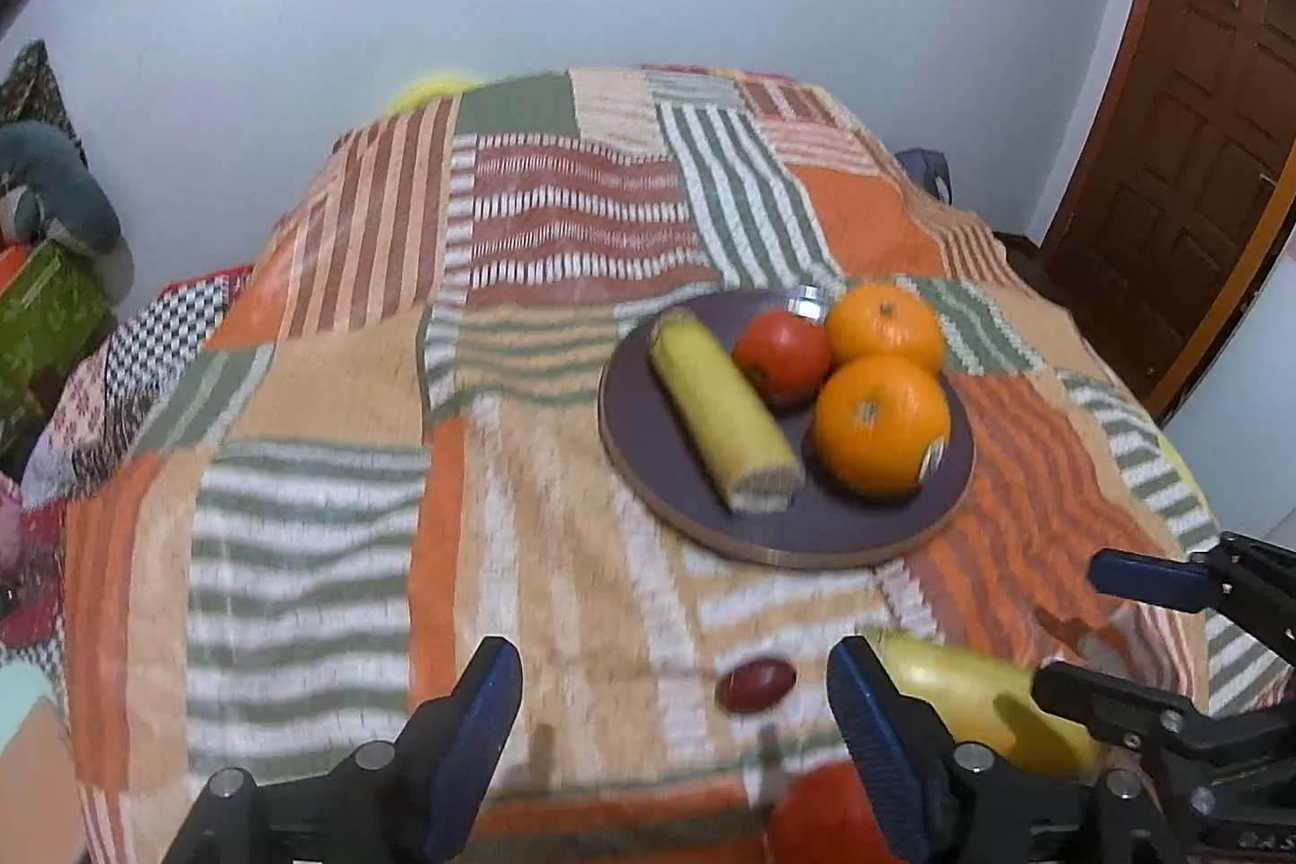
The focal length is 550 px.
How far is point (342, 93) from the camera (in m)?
0.761
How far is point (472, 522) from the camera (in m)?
0.236
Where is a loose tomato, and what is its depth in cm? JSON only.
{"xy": [830, 832], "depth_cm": 13.1}
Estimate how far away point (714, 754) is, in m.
0.178
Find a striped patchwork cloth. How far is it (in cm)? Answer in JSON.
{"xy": [317, 508], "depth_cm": 22.4}
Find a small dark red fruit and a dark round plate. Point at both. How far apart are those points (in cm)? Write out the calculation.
Small dark red fruit: at (758, 686), depth ≈ 18.0 cm
Dark round plate: at (767, 544), depth ≈ 21.9 cm
Gap across the image ≈ 4.6 cm
Depth gap = 21.9 - 18.0 = 3.9 cm
Distance = √(gap across the image² + depth gap²) = √(4.6² + 3.9²) = 6.0 cm
